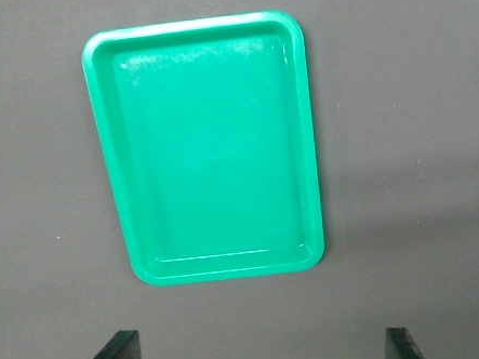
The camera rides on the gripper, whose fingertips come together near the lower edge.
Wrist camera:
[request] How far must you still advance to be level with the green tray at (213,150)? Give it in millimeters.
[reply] 396 mm
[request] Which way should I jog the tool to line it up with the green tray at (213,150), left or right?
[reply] Left
